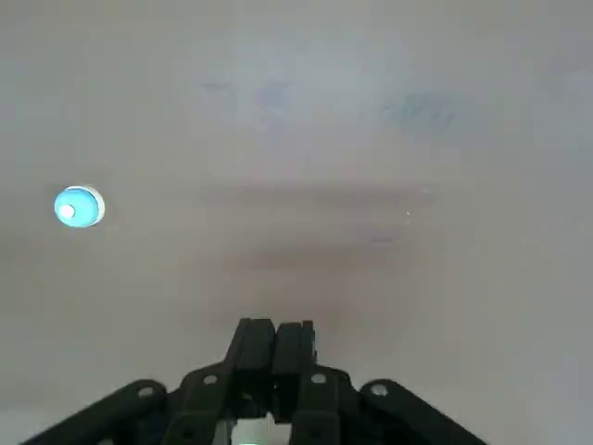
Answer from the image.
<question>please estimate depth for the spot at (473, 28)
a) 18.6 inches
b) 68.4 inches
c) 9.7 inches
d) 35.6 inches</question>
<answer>a)</answer>
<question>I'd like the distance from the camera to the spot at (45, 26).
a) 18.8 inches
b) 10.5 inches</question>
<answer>a)</answer>
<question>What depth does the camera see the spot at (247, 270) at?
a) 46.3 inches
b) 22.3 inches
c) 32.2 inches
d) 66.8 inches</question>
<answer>b)</answer>
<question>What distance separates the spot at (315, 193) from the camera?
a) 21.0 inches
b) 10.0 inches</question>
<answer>a)</answer>
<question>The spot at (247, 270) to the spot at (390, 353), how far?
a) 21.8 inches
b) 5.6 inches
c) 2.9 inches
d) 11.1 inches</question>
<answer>d)</answer>
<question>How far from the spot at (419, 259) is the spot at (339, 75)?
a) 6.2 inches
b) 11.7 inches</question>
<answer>b)</answer>
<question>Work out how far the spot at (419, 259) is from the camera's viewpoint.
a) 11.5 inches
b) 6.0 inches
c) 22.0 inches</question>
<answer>c)</answer>
